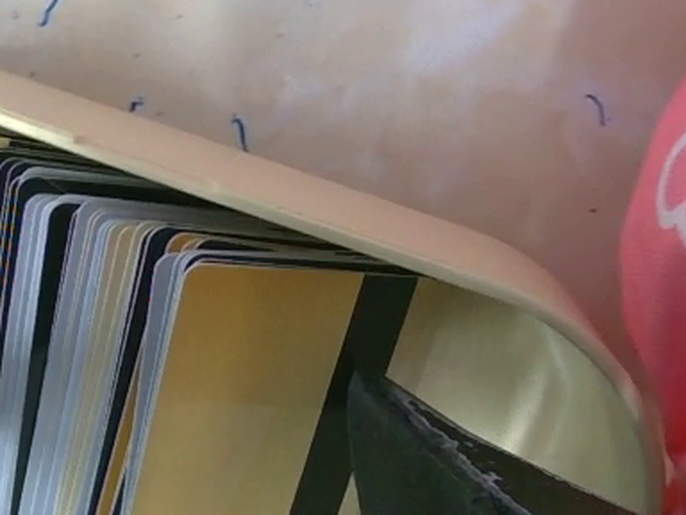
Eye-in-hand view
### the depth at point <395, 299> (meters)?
0.139 meters or so.

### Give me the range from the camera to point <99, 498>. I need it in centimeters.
Around 13.8 centimeters.

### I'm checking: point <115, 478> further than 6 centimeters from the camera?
yes

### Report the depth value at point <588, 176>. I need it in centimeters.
The camera is 15.8 centimeters from point <588, 176>.

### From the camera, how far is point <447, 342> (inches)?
6.6 inches from the camera.

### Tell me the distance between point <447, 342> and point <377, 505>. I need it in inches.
roughly 2.0 inches

